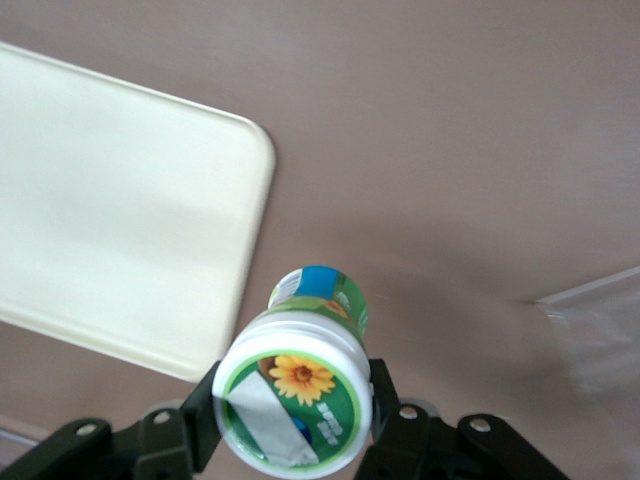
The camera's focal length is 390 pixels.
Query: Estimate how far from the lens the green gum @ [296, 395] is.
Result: 12.1 cm
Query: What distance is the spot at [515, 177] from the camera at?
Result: 32.6 cm
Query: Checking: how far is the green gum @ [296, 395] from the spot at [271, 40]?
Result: 29.3 cm
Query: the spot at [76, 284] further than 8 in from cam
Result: yes
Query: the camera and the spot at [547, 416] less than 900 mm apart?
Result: yes
